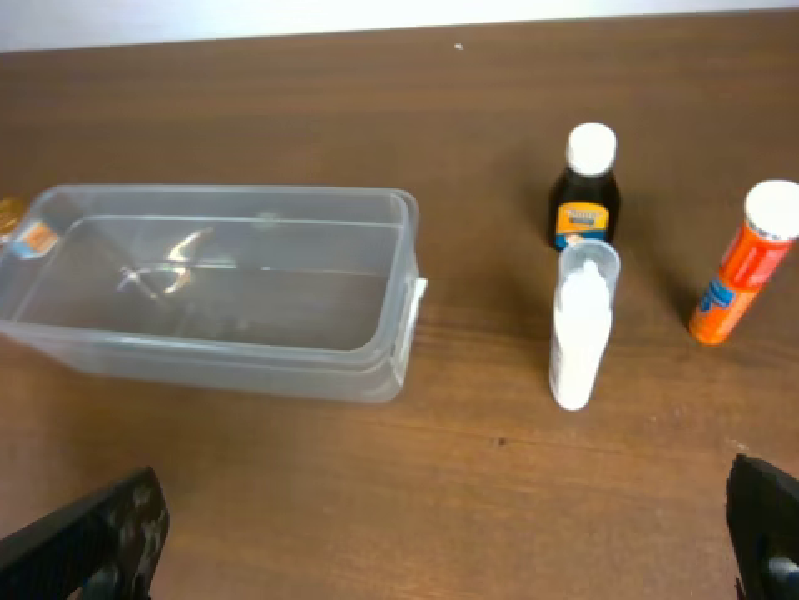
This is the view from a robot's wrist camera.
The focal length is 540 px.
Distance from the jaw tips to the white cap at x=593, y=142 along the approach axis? 0.30 m.
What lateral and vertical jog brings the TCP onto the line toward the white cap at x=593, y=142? Right 0.11 m / up 0.02 m.
